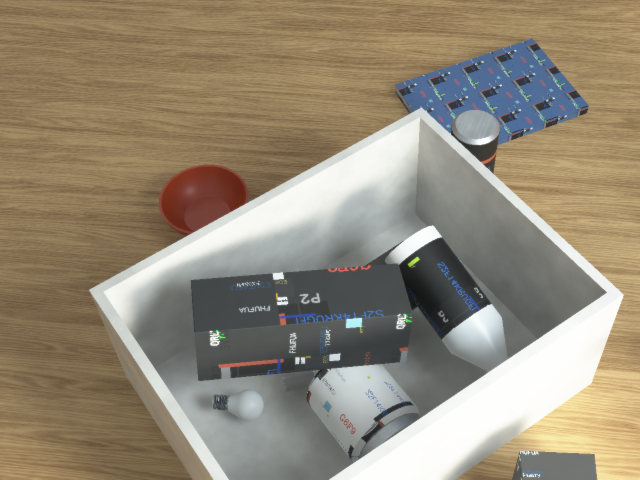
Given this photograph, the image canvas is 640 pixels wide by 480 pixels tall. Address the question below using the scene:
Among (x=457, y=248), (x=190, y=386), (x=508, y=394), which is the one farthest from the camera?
(x=457, y=248)

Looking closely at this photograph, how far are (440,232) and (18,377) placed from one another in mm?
504

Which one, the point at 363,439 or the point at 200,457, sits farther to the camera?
the point at 363,439

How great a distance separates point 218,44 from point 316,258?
425 mm

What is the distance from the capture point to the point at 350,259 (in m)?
1.132

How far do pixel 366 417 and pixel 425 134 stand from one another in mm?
316

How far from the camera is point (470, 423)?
34.54 inches

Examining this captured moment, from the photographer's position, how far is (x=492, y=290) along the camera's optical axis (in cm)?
109.1

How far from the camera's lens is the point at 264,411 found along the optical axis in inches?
40.12

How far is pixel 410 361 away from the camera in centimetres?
104.6

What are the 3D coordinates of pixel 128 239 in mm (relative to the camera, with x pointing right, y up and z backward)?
(-232, 1, -1169)

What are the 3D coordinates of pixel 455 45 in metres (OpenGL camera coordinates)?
(0.189, 0.271, -1.346)

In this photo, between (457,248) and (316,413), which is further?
(457,248)

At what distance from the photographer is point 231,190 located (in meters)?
1.189

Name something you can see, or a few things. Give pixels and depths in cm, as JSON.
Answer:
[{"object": "bottle", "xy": [450, 299], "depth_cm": 95.8}, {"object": "bulb", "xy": [240, 404], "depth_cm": 99.2}]

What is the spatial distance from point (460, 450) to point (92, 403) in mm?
398

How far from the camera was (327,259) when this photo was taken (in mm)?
1119

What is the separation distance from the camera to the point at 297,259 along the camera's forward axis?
42.55 inches
